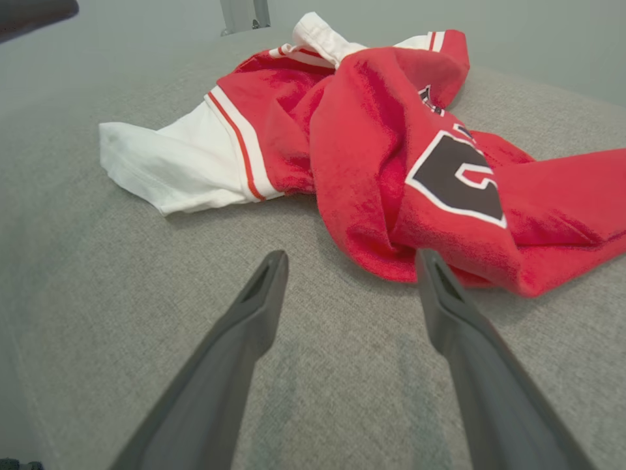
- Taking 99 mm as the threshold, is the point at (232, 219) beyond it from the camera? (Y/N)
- Y
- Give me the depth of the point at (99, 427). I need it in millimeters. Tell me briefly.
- The point at (99, 427) lies at roughly 148 mm from the camera.
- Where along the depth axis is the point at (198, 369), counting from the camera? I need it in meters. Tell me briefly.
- The depth of the point at (198, 369) is 0.070 m.
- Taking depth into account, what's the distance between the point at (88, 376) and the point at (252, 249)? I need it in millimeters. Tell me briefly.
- A string stretched from the point at (88, 376) to the point at (252, 249) would measure 106 mm.
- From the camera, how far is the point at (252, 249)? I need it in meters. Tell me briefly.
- The distance from the camera to the point at (252, 249) is 0.211 m.
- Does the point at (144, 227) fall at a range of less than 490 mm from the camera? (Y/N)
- Y
